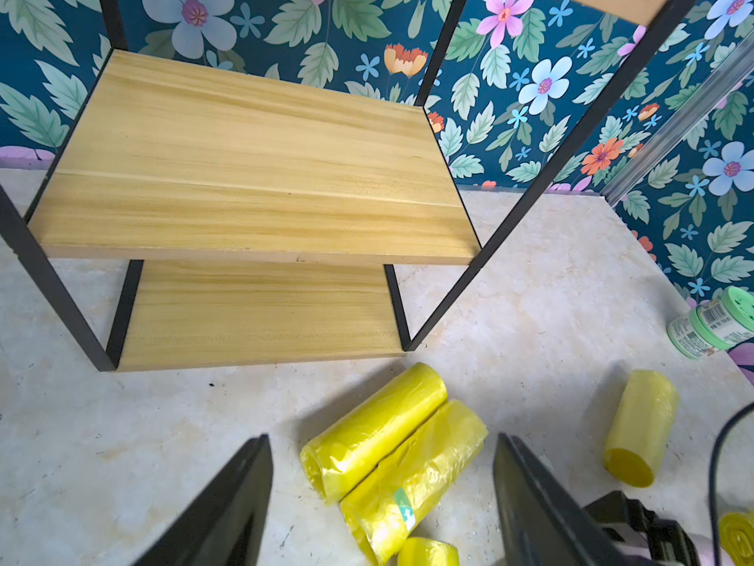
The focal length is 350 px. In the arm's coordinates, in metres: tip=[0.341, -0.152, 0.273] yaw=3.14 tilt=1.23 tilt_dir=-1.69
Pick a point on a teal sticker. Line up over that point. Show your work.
Teal sticker: pixel (401, 497)
Spot straight below the gripper: (294, 549)
Gap right in the picture ≈ 0.074 m
Gap up in the picture ≈ 0.028 m
Picture right, in the arm's axes = (cos(yaw), sin(yaw)) = (cos(3.14), sin(3.14)) = (-1.000, 0.002)
Picture up, in the arm's axes = (-sin(yaw), cos(yaw)) = (-0.002, -1.000)
Move = gap right × picture right + gap up × picture up = 0.074 × (-1.000, 0.002) + 0.028 × (-0.002, -1.000) = (-0.074, -0.028) m
Target = tip + move = (0.341, -0.152) + (-0.074, -0.028) = (0.267, -0.180) m
Length of the move = √((-0.074)² + (-0.028)²) = 0.079 m
Lined up already (within 0.02 m)? 0.079 ≥ 0.02, so no
